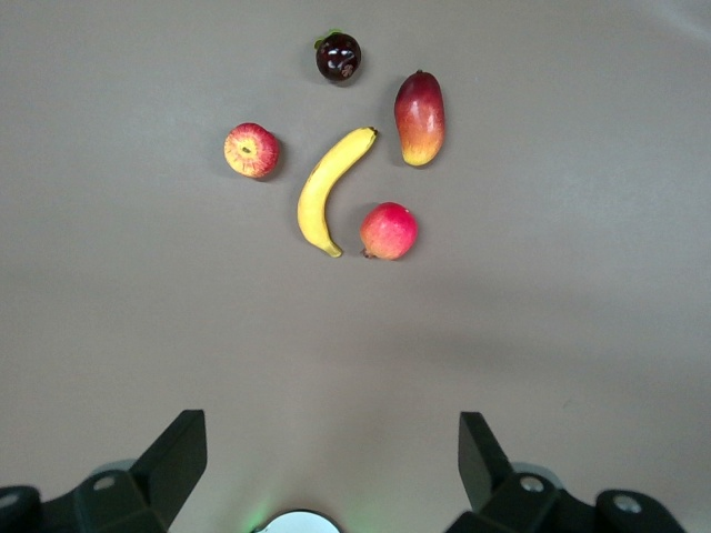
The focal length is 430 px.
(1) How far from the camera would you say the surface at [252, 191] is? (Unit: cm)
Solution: 64.1
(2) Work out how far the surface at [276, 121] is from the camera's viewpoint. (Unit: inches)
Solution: 24.6
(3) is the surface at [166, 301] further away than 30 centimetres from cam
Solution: yes
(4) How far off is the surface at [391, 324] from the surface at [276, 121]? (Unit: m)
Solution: 0.349
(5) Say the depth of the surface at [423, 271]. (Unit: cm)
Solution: 65.6
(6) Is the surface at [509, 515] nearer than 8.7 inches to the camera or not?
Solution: yes
